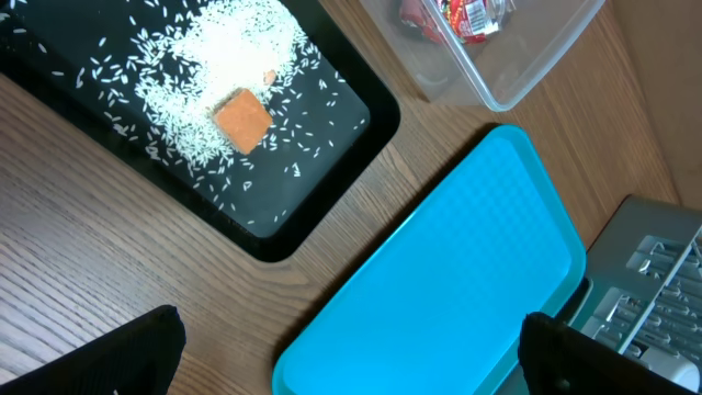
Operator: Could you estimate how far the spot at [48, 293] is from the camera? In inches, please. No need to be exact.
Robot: It's 11 inches away.
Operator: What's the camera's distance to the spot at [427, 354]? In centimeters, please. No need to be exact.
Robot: Approximately 45 centimeters.
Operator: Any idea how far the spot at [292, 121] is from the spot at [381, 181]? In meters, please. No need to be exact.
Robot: Approximately 0.11 meters.
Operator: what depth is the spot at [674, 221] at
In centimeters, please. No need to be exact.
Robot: 50 centimeters.
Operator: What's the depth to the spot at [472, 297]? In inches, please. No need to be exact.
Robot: That's 18 inches.
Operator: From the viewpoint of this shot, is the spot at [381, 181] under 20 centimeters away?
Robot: No.
